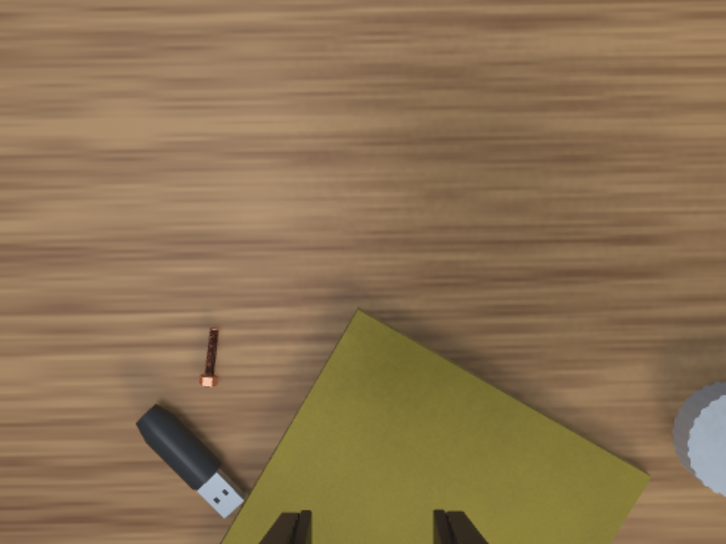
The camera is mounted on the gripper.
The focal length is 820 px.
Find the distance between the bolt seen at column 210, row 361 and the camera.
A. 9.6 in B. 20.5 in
A
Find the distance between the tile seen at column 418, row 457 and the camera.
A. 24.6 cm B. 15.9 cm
A
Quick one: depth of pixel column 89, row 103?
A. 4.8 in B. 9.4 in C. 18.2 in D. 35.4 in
B
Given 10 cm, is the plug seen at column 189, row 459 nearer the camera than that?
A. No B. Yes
A
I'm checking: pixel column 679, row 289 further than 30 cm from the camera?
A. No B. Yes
A
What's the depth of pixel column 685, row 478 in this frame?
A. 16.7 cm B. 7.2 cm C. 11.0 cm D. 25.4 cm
D
